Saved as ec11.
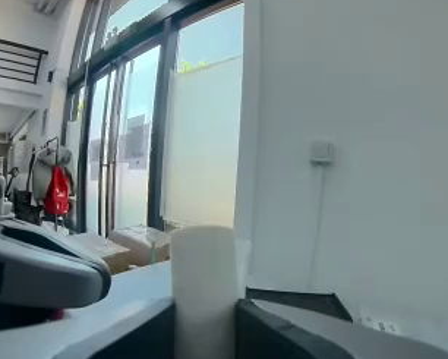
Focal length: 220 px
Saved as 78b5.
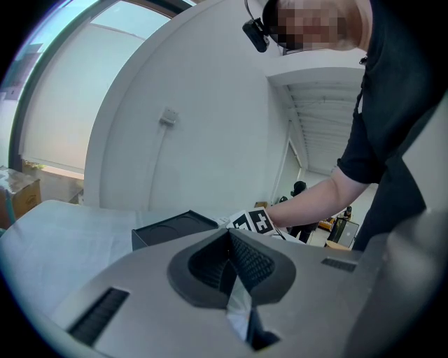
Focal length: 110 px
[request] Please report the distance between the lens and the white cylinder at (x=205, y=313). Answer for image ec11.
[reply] Roughly 0.09 metres
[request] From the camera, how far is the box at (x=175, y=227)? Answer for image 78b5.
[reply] Roughly 0.30 metres
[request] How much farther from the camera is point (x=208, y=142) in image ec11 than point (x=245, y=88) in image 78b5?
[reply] 0.70 metres
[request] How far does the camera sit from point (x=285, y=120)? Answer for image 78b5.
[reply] Roughly 1.78 metres
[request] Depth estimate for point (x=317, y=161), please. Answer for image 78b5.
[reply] Roughly 3.74 metres
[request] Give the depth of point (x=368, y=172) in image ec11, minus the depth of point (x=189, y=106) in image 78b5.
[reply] 0.17 metres
